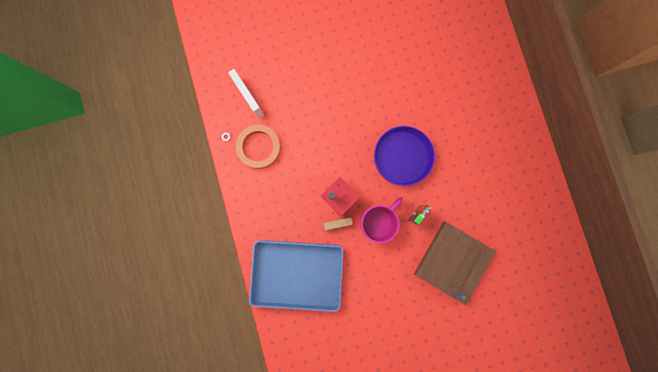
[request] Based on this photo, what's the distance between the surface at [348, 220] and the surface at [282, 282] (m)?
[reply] approximately 0.222 meters
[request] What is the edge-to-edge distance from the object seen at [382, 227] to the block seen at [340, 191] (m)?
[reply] approximately 0.032 meters
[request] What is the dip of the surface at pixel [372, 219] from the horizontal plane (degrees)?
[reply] approximately 0 degrees
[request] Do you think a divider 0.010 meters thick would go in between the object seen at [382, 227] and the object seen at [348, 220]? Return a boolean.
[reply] true
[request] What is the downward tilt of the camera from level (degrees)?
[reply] approximately 85 degrees
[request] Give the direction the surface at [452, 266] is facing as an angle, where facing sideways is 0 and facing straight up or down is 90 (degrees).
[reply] approximately 90 degrees
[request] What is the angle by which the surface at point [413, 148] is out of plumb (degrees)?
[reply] approximately 90 degrees
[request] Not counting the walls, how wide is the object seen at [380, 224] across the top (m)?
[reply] approximately 0.079 meters
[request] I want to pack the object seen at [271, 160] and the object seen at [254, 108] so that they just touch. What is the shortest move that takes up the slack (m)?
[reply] approximately 0.020 meters
